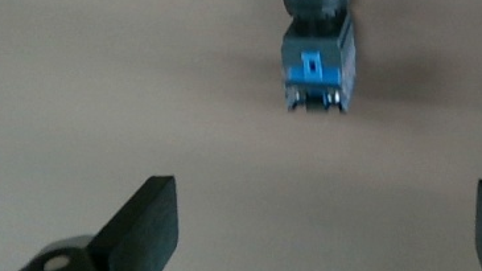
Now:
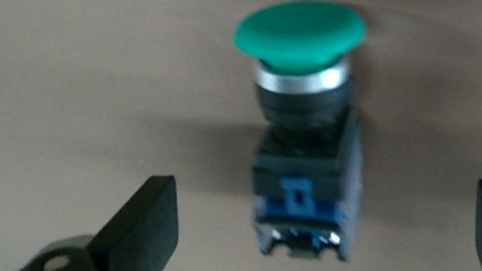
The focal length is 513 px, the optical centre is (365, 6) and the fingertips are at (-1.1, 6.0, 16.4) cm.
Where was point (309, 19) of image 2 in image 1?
out of view
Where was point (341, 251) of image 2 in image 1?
[342, 107]
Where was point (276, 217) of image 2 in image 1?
[297, 81]
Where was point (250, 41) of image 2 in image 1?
out of view
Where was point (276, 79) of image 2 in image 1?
out of view
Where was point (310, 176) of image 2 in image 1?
[321, 51]
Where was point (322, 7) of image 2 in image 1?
out of view
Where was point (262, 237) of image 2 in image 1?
[288, 98]
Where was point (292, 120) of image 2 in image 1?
[307, 14]
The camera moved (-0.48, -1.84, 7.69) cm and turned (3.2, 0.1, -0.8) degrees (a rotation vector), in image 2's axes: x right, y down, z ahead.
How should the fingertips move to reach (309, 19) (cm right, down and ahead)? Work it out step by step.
In image 1: out of view, so can't triangulate
Depth by eye ≈ 16.1 cm
Right of the camera = (x − centre x) × depth ÷ focal length = (309 − 365) × 16.1 ÷ 513 = -1.8 cm
Down from the camera = (y − centre y) × depth ÷ focal length = (19 − 6) × 16.1 ÷ 513 = 0.4 cm
From the fingertips = (right, down, depth) − fingertips = (-1.8, 0.4, 16.1) − (-1.1, 6.0, 16.4) = (-0.7, -5.6, -0.3) cm
Between the fingers? no
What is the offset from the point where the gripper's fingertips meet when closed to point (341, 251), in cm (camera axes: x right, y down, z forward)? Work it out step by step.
In image 1: (342, 107)
Lens distortion: small
Without the rotation = (342, 107) rotated by (-3.2, -0.1, 0.8) degrees = (339, 137)
Shift in y = 137 − 251 = -114 px
Pixels from centre = 137 − 6 = 131 px
Depth = (focal length × move down − pixels from centre × move ahead) ÷ shift = (513 × (-1.84) − 131 × 7.69) ÷ (-114) = (-943.92 − 1007.39) ÷ (-114) = -1951.31 ÷ (-114) = 17.1 cm
Right of the camera = (x − centre x) × depth ÷ focal length = (341 − 365) × 17.1 ÷ 513 = -0.8 cm
Down from the camera = (y − centre y) × depth ÷ focal length = (251 − 6) × 17.1 ÷ 513 = 8.2 cm
From the fingertips = (right, down, depth) − fingertips = (-0.8, 8.2, 17.1) − (-1.1, 6.0, 16.4) = (0.3, 2.2, 0.7) cm
Between the fingers? no
